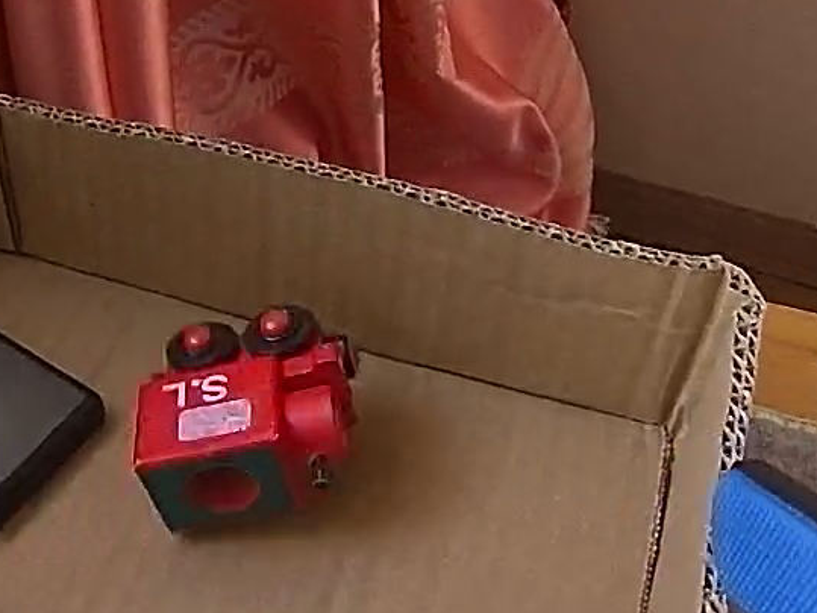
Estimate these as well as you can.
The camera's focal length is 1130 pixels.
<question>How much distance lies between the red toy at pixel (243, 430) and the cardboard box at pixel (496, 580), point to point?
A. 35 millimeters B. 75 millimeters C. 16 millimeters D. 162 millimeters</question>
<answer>B</answer>
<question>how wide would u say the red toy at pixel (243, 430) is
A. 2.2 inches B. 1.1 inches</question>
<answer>A</answer>
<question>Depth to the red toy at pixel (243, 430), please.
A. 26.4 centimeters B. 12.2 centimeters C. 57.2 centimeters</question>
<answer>A</answer>
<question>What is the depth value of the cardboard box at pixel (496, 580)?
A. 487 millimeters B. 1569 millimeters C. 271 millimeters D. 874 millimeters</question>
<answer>C</answer>
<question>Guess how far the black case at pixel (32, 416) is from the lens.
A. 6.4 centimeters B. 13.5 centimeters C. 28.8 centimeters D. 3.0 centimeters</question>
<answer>C</answer>
